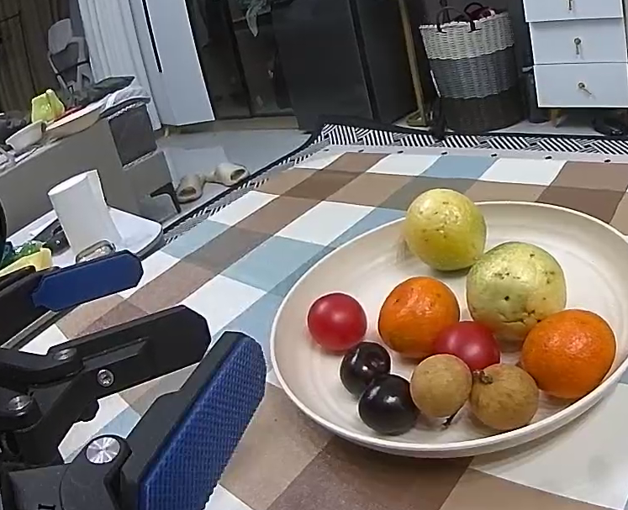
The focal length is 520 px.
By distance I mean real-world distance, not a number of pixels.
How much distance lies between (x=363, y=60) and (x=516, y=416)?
6.776ft

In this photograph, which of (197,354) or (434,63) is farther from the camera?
(434,63)

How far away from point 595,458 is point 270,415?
15.7 centimetres

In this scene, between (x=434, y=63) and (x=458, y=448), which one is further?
(x=434, y=63)

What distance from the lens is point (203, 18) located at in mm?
2790

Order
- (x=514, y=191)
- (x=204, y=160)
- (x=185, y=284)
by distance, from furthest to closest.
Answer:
(x=204, y=160) > (x=185, y=284) > (x=514, y=191)

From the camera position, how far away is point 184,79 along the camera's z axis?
3186 mm

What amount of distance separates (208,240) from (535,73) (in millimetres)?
1632

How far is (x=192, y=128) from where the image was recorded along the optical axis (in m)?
3.53

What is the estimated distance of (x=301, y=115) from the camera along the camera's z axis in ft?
8.15

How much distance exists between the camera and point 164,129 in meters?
3.69

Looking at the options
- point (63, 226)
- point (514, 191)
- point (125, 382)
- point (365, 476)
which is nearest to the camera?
point (125, 382)

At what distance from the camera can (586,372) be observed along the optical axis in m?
0.18

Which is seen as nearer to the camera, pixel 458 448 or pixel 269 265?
pixel 458 448

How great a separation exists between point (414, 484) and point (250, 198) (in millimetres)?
398

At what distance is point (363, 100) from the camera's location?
217.6 centimetres

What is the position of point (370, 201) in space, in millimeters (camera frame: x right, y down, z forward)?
(50, -47, 454)

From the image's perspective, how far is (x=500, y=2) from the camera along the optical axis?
183.2cm

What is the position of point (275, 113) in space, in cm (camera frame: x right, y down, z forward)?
(-23.5, -76.2, 277.7)

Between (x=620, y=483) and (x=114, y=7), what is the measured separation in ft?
12.64

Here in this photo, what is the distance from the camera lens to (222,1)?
2.60m

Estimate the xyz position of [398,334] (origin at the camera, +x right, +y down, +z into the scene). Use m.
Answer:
(0.039, 0.038, 0.241)

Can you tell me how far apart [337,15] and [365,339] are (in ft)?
6.66
